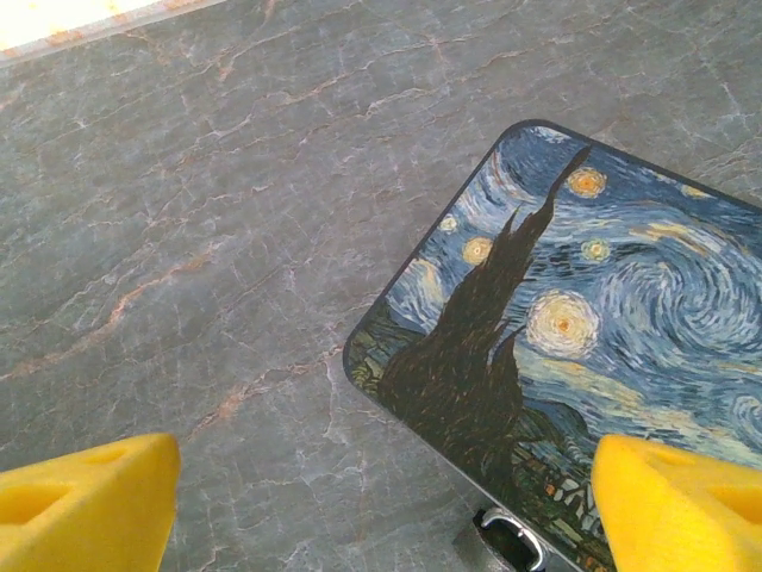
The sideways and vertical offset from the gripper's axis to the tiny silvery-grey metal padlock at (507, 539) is 4.7 cm right and 9.7 cm down.
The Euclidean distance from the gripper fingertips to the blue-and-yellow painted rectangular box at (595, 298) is 9.8 cm.
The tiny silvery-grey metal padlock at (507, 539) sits 18.1 cm from the camera.
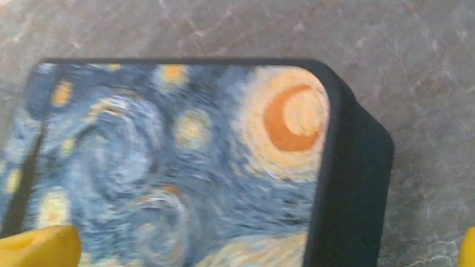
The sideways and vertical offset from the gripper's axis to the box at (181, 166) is 2.9 cm left and 0.2 cm up.
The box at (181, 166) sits 12.1 cm from the camera.
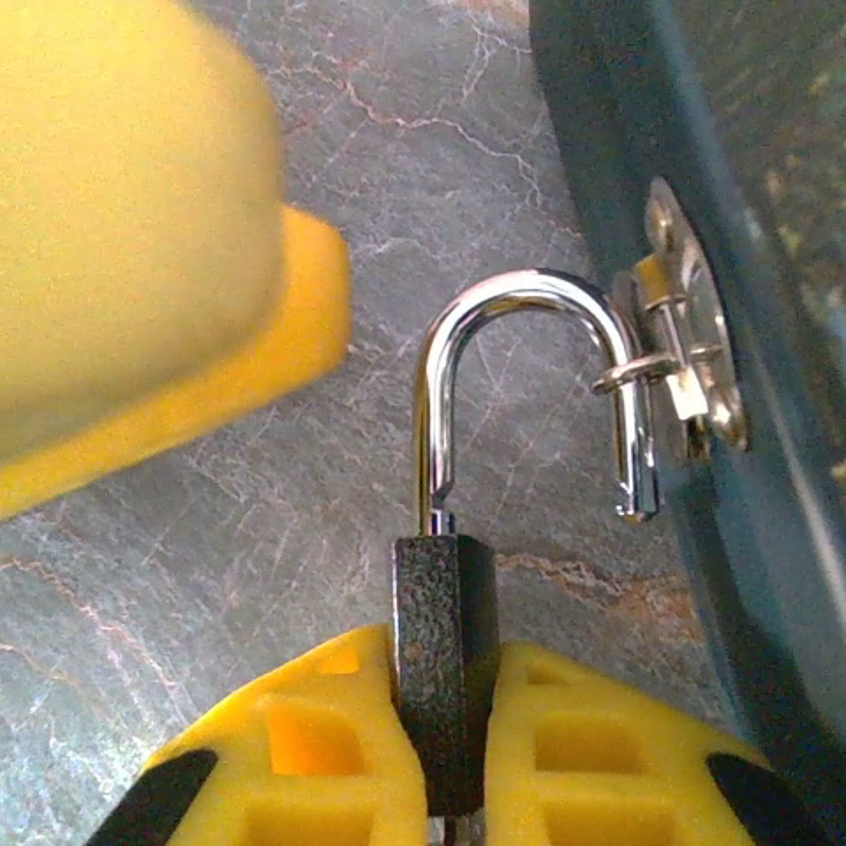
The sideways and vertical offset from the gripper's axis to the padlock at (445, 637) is 0.2 cm left and 1.7 cm up.
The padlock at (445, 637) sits 7.6 cm from the camera.
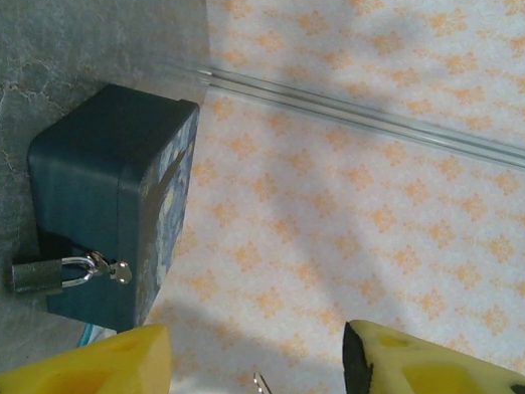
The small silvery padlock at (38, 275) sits 25.5 cm from the camera.
